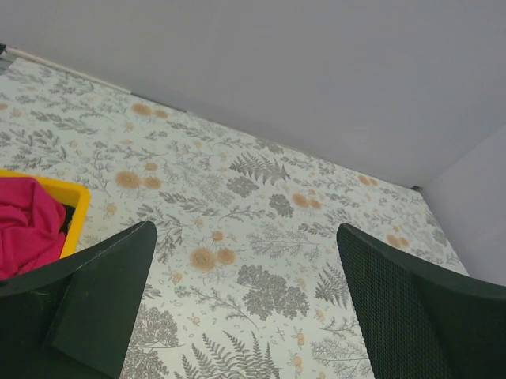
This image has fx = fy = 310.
Suppose a robot must pull the cloth seen at (32,217), not push it, so it lines up with the image centre. Which side of the cloth seen at (32,217) should the gripper hold, right or left?
A. right B. left

A

After a pan to centre the cloth seen at (32,217) that goes twice as far as needed, on which side of centre does the cloth seen at (32,217) end up, left or right?
A. left B. right

B

